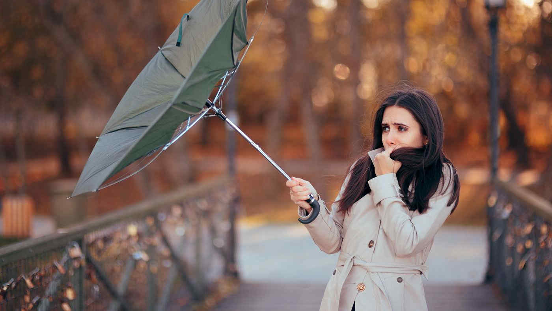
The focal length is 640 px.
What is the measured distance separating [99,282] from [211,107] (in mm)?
1841

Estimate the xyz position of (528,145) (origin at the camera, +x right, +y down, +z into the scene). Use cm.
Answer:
(743, -31, 1878)

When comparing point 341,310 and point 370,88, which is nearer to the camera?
point 341,310

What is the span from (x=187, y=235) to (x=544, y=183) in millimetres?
8112

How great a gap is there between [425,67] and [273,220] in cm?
749

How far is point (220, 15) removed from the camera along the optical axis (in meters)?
2.46

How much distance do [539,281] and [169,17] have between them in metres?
11.7

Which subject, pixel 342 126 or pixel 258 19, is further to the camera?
pixel 342 126

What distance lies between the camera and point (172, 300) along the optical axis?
5395mm

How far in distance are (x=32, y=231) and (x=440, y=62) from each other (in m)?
11.3

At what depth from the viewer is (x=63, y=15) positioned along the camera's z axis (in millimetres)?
13305

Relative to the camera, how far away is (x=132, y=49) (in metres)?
14.5

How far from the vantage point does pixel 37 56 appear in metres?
14.7

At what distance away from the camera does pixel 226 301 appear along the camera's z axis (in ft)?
20.0

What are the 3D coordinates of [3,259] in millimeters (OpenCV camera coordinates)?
(-1193, 455, 2791)

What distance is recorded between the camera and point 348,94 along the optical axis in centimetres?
2167

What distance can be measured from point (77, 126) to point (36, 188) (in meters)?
2.91

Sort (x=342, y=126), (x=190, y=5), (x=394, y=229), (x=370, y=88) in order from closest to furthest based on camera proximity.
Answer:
(x=394, y=229) < (x=190, y=5) < (x=370, y=88) < (x=342, y=126)

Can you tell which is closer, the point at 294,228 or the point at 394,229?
the point at 394,229

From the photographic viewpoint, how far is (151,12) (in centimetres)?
1339

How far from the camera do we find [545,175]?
11633mm

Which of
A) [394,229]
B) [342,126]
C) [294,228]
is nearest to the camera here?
[394,229]

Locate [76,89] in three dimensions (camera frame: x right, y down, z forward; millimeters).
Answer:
(-5645, -1871, 18047)
